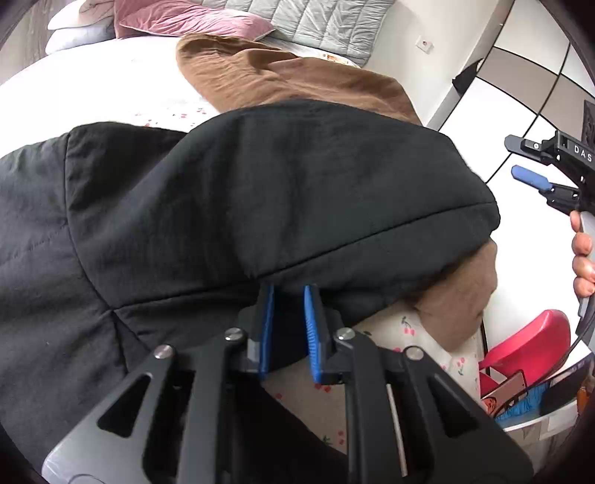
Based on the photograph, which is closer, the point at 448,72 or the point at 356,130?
the point at 356,130

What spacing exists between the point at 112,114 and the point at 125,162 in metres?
0.189

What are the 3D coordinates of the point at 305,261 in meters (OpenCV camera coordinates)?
(0.008, 0.012, 0.112)

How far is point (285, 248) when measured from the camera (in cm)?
11.5

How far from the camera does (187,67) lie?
263mm

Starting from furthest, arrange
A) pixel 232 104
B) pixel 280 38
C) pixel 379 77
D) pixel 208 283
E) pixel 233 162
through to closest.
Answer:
pixel 280 38 → pixel 379 77 → pixel 232 104 → pixel 233 162 → pixel 208 283

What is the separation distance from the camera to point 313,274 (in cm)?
11.2

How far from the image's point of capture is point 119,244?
88 millimetres

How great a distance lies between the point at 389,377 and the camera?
60 millimetres

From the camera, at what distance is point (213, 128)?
0.138m

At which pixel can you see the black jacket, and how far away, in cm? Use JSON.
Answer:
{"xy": [260, 178], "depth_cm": 13.1}

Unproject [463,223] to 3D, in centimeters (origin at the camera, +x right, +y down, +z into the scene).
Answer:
(12.0, -0.9, 12.5)

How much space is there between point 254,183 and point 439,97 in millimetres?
1697

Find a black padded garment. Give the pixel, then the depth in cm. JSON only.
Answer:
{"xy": [222, 194], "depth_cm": 12.3}

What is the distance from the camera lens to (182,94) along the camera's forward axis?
0.272m

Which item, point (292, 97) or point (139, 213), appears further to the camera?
point (292, 97)

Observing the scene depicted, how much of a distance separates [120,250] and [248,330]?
2.83 inches

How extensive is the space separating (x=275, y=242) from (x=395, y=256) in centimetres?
6.4

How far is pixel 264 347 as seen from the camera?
70 millimetres
